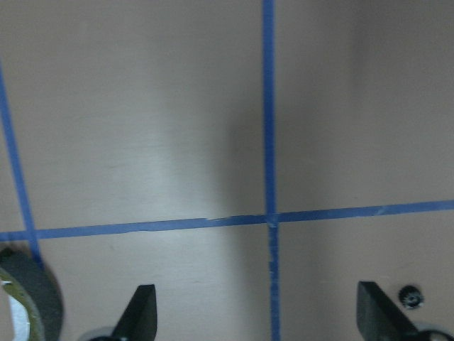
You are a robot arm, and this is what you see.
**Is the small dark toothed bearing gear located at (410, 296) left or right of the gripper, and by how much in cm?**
right: 16.9 cm

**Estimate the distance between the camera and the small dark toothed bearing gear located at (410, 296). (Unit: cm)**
about 33.1 cm

